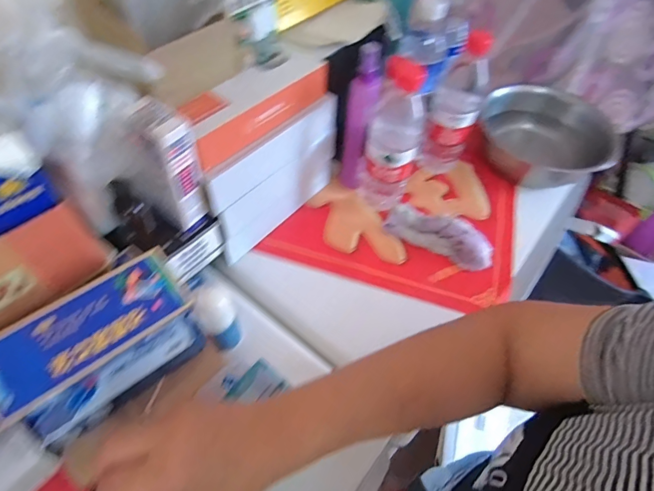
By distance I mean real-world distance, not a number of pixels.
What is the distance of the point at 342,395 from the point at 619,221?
1.188m

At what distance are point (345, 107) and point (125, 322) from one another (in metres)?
0.360

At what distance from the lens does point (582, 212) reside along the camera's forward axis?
1.158 m

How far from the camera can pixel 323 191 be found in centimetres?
60.0

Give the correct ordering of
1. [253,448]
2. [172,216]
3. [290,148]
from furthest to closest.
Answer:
1. [290,148]
2. [172,216]
3. [253,448]

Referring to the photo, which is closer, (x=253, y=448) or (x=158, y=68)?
(x=253, y=448)

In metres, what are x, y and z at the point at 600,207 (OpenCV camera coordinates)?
(0.797, -0.111, 1.154)

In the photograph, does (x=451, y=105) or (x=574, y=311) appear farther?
(x=451, y=105)

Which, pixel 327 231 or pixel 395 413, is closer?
pixel 395 413

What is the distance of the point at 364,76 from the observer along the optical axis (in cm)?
47.3

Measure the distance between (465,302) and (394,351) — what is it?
0.645ft

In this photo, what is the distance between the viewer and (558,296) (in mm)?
1026

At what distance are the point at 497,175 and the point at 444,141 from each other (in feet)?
0.375

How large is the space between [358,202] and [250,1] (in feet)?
0.939

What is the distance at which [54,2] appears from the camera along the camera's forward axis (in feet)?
1.153

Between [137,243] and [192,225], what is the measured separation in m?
0.057

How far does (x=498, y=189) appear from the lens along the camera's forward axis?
0.604 meters

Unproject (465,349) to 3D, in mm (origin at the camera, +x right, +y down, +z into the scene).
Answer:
(115, 87, 329)

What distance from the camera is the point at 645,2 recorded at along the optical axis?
678 millimetres

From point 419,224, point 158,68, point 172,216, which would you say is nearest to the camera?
point 158,68

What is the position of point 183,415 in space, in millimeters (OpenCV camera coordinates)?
(-97, 115, 268)

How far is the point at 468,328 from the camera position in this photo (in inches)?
13.34

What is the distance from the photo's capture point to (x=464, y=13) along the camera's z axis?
1.795 ft
